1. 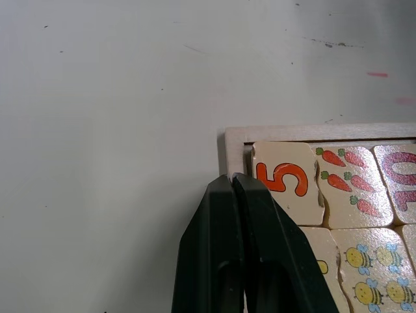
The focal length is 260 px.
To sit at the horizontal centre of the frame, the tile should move left.
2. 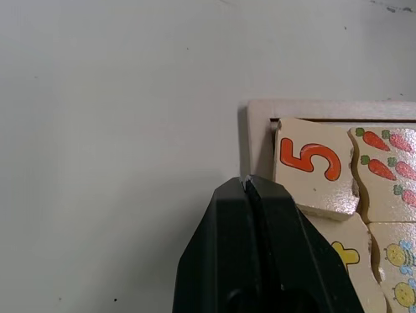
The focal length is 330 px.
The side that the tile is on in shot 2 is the right.
